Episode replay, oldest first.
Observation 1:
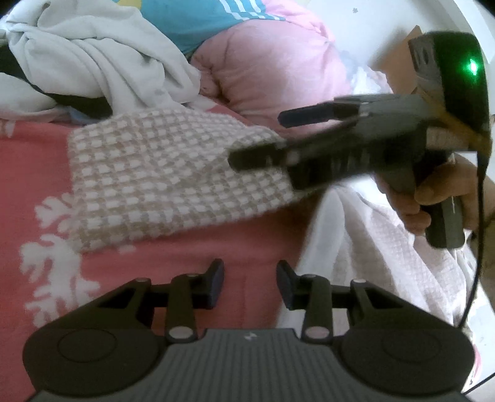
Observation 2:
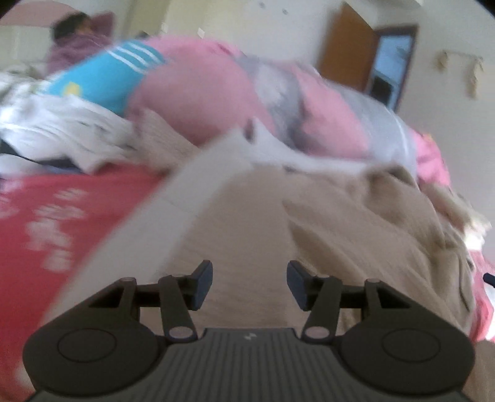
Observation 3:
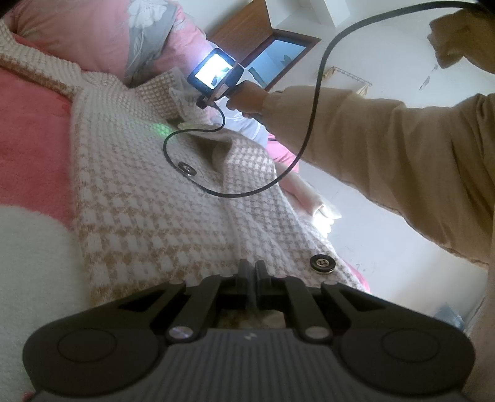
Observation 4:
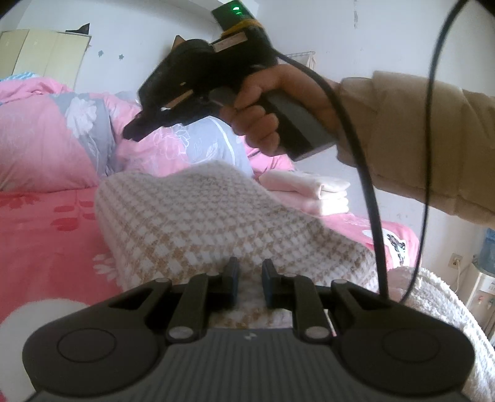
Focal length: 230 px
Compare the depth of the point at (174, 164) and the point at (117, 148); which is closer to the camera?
The point at (117, 148)
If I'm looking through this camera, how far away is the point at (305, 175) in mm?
713 mm
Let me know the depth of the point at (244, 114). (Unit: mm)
192 mm
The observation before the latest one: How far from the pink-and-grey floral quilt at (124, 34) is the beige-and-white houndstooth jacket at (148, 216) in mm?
478 mm
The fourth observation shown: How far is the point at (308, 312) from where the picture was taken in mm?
71 mm
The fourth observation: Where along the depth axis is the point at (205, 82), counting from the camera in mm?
195 mm
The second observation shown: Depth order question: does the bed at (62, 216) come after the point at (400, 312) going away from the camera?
Yes
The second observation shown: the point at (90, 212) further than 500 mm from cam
No
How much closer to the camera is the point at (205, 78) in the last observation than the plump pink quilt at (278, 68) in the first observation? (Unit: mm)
149 mm
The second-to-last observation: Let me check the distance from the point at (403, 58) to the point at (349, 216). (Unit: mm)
1616 mm
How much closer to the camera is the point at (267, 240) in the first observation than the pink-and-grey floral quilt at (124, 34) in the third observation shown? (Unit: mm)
110 mm
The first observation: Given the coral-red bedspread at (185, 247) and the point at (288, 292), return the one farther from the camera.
The coral-red bedspread at (185, 247)
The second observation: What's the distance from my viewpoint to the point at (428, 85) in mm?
1328 mm
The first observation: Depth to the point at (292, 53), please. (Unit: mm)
335 mm
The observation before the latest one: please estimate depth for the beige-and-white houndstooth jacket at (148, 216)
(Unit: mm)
137 mm
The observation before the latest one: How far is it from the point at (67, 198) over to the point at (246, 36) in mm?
2939 mm
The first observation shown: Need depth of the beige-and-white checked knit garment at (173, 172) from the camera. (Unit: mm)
179 mm
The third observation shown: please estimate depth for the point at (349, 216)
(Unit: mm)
1588 mm
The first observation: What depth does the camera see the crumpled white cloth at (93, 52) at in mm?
145 mm
